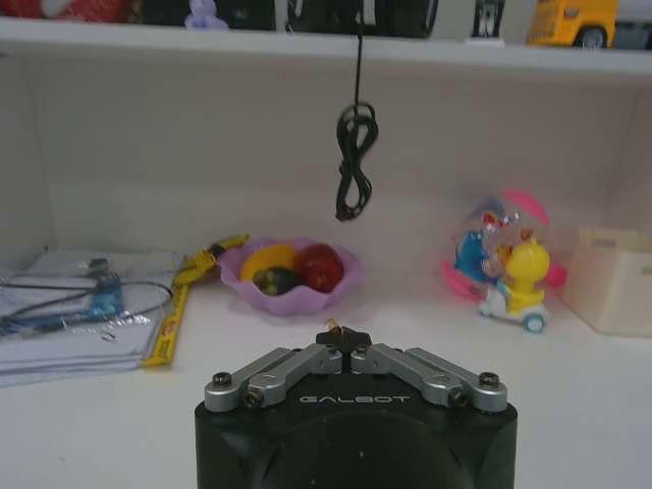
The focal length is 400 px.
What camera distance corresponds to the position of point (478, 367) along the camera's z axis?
0.457m

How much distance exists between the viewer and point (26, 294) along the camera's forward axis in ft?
1.591

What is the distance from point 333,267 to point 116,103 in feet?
1.405

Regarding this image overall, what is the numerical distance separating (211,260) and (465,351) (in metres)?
0.375

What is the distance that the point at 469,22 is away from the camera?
589mm

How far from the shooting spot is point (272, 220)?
0.689 m

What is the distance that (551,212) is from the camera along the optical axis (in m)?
0.678

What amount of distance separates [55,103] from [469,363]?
0.715m

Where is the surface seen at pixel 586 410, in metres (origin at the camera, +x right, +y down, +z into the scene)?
(0.264, 0.162, 0.394)

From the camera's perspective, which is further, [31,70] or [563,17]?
[31,70]

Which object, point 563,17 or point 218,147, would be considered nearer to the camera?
point 563,17

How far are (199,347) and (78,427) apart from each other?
14.5 cm

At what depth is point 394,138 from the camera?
640 millimetres

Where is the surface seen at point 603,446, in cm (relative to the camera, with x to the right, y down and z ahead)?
(25.0, 17.6, 35.0)

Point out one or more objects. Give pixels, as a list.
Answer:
- black cord [356, 164]

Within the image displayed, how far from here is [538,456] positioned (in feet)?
1.102

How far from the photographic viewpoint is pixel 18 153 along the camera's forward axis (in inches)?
23.80

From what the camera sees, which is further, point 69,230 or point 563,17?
point 69,230
